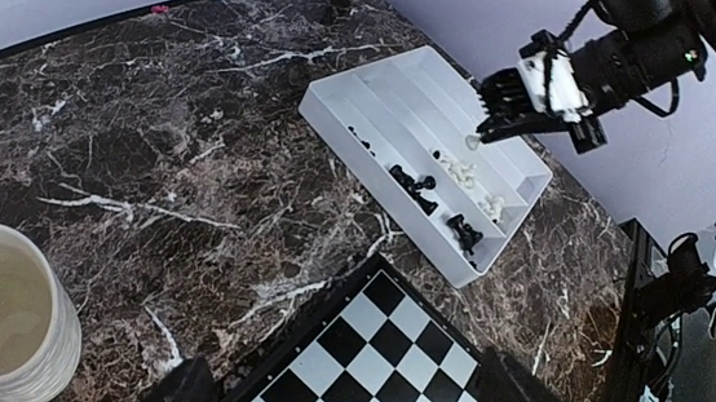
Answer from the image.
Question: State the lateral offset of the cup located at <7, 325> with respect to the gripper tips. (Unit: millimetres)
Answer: 223 to the left

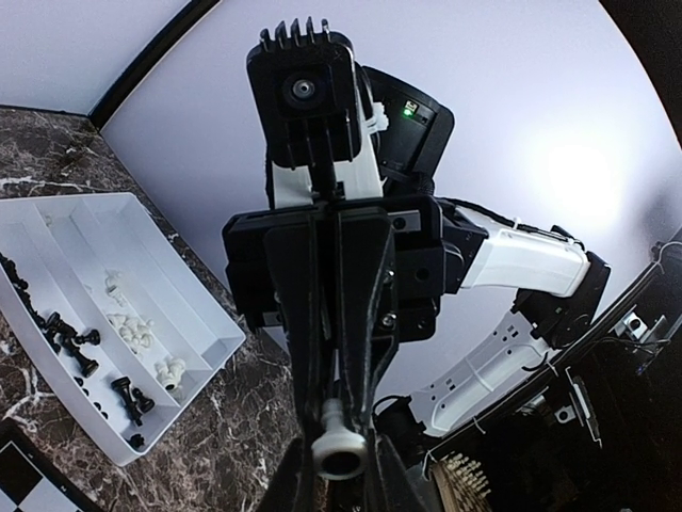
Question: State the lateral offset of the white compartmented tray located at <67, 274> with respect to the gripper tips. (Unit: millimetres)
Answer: 260 to the left

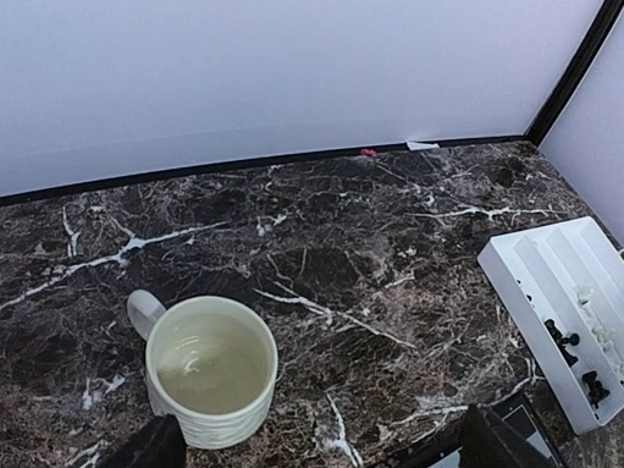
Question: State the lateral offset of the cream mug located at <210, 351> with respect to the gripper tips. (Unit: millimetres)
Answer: 87 to the left

